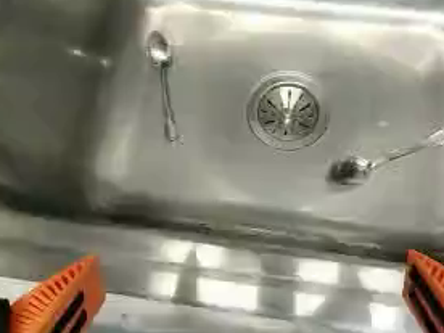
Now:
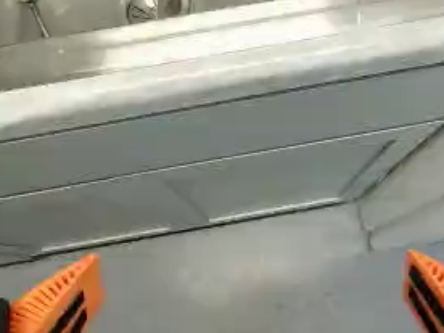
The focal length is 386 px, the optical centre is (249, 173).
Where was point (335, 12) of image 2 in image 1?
out of view
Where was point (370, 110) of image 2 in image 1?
out of view
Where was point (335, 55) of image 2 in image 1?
out of view
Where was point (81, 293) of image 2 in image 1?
on the gripper
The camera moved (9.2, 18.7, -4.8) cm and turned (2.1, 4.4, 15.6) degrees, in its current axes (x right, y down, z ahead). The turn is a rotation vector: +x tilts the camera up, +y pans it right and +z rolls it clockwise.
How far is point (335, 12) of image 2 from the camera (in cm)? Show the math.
Match in image 1: out of view, so can't triangulate
Depth by eye ≈ 31.4 cm
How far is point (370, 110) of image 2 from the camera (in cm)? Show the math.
Match in image 1: out of view, so can't triangulate
Depth by eye ≈ 42.2 cm
